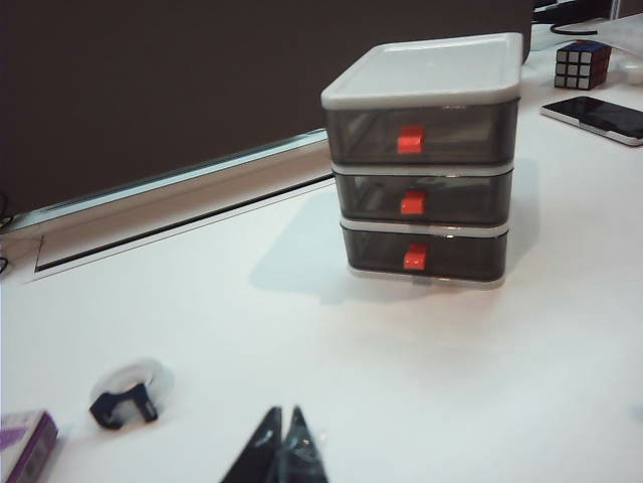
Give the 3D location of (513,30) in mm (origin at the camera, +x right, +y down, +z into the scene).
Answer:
(293, -338, 732)

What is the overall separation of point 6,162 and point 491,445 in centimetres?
58.3

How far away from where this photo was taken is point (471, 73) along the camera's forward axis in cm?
31.5

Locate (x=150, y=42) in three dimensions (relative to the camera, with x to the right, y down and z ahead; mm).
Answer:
(-209, -233, 533)

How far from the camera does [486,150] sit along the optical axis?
0.30m

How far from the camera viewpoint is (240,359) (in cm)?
33.3

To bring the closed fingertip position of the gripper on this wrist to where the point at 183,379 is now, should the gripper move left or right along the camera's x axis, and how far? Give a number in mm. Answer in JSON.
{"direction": "left", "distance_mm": 95}

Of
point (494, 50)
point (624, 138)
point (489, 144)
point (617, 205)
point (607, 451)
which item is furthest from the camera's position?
point (624, 138)

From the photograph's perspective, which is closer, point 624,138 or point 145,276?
point 145,276

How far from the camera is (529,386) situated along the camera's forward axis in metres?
0.28

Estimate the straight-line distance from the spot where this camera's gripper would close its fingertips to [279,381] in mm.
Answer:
224

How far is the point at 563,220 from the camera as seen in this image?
424 mm

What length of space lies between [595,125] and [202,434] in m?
0.56

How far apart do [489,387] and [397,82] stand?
0.21 meters

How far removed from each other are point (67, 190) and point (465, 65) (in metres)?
0.50

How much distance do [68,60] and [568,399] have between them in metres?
0.57

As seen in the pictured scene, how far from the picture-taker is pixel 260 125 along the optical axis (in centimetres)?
64.0

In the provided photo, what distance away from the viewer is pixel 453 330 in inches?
12.89

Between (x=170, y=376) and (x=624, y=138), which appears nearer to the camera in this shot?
(x=170, y=376)

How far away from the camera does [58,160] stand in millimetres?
557

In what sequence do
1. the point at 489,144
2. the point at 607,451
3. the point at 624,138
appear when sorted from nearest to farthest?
the point at 607,451
the point at 489,144
the point at 624,138

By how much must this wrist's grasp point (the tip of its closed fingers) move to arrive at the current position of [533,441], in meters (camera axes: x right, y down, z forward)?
(0.120, 0.070, 0.154)

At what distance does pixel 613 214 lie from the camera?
0.42m

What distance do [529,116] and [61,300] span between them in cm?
63.2

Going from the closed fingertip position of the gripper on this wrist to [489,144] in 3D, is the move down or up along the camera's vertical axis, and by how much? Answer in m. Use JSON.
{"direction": "up", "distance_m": 0.102}

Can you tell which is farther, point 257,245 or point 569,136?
point 569,136

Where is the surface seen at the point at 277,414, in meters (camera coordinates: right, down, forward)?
(-0.033, 0.108, 0.288)
